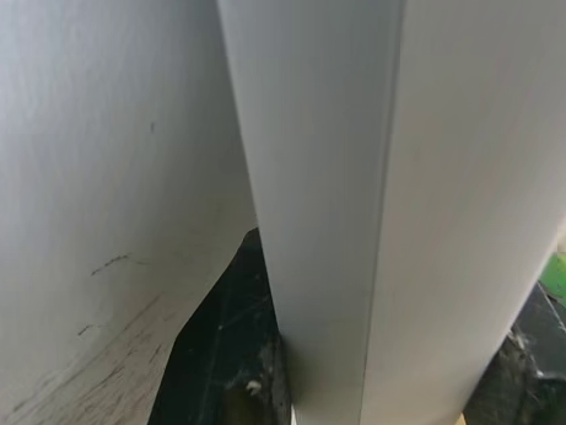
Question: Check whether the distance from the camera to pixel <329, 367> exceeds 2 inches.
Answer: Yes

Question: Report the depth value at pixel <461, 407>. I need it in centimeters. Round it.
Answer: 7 centimeters

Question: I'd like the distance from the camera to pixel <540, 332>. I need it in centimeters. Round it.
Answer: 6 centimeters

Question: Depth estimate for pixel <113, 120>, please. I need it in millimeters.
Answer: 66 millimeters

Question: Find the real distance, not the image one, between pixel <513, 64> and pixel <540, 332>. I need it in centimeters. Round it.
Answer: 4 centimeters

